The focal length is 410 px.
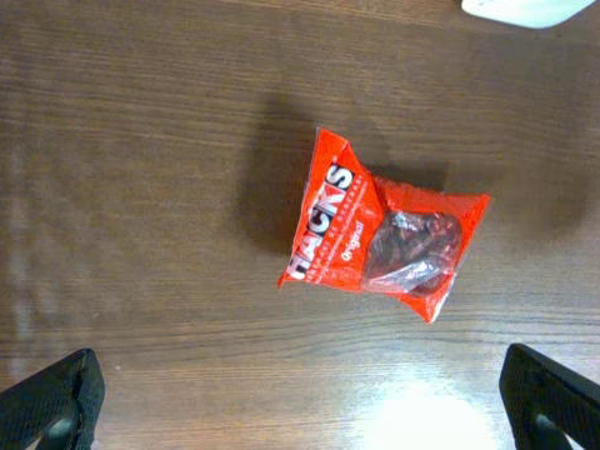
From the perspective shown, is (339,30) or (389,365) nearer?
(339,30)

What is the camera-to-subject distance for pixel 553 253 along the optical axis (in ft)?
1.22

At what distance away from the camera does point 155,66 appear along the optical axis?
296 millimetres

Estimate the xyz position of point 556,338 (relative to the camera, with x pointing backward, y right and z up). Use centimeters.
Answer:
(-38.2, 24.7, -10.9)

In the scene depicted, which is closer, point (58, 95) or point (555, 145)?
point (58, 95)

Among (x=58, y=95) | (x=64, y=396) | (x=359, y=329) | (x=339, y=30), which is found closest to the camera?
(x=64, y=396)

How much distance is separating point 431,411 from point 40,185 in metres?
0.38

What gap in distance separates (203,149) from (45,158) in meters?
0.11

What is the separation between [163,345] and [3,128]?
0.638 ft

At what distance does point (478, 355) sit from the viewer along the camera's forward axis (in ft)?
1.21

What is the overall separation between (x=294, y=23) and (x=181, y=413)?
0.32 m

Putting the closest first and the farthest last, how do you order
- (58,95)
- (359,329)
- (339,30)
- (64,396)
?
(64,396) < (58,95) < (339,30) < (359,329)

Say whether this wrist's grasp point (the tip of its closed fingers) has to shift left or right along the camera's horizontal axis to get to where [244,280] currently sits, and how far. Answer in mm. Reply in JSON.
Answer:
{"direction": "left", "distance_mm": 45}

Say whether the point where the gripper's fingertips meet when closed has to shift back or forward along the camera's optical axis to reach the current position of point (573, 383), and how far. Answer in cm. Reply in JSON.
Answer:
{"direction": "back", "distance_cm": 2.3}

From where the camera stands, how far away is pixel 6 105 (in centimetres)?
28.3

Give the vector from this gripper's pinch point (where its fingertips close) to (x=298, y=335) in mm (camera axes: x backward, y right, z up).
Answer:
(-243, -2, -58)

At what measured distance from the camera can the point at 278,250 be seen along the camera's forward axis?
0.33m

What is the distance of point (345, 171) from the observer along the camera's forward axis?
11.47 inches

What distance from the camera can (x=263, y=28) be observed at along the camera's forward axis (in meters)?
0.30

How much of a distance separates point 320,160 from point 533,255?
0.743ft

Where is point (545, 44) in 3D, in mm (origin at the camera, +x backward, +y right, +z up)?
(-345, 212, 156)

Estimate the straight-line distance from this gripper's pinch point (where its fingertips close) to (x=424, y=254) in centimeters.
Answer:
23.2

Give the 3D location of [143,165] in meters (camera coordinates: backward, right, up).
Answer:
(-0.302, -0.116, 0.044)

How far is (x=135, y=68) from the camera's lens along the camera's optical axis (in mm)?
294

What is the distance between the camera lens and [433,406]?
0.37m

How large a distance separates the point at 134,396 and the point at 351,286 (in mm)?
193

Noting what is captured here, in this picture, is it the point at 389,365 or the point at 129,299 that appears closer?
the point at 129,299
